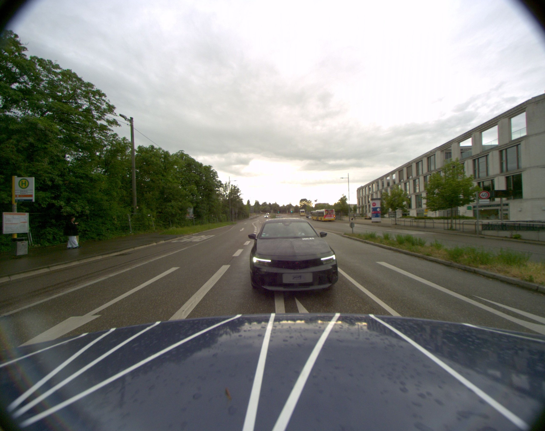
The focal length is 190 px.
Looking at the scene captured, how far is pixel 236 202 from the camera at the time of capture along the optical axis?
6252 cm

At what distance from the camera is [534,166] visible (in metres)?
23.5

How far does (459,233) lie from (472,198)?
3657 mm

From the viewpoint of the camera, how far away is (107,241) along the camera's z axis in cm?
1426

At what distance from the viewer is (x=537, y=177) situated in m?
23.4

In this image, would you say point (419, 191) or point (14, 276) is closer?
point (14, 276)

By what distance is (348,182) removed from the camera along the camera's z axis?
40594mm

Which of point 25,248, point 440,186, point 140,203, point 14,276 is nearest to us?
point 14,276

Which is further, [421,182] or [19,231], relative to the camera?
[421,182]

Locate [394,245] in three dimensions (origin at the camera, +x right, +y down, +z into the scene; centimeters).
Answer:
(551, 125, 869)

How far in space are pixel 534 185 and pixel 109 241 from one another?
45491mm

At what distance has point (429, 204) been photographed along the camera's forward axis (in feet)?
60.6

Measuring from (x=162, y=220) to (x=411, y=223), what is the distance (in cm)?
3433

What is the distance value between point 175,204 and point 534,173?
44710 millimetres

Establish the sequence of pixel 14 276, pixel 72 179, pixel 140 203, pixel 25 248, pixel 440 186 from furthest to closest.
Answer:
pixel 140 203 > pixel 440 186 > pixel 72 179 > pixel 25 248 > pixel 14 276

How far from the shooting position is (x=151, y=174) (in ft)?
78.7

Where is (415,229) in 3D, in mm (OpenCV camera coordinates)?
(15227, 1225, 20486)

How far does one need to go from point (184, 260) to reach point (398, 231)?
19.8 metres

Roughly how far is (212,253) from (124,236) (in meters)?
12.3

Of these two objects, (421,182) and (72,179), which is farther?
(421,182)

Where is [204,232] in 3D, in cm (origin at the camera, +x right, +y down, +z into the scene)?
(-774, 160, 2154)

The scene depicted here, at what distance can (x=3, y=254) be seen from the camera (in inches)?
362

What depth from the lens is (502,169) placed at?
27731 millimetres
